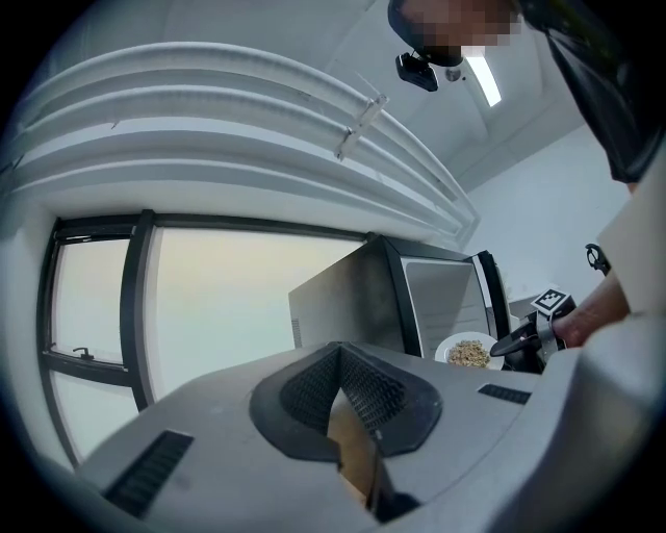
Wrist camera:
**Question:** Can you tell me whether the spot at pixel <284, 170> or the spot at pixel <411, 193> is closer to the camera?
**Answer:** the spot at pixel <284, 170>

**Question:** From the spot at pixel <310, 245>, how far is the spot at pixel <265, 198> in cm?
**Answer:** approx. 45.3 centimeters

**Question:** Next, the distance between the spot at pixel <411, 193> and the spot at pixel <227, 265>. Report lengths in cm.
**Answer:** approx. 157.4 centimeters

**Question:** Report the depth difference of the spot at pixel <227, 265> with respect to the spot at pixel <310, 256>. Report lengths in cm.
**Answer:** approx. -29.7 centimeters

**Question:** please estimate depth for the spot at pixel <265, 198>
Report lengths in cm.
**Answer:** approx. 77.7 centimeters

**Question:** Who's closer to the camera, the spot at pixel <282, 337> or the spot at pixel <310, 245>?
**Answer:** the spot at pixel <282, 337>

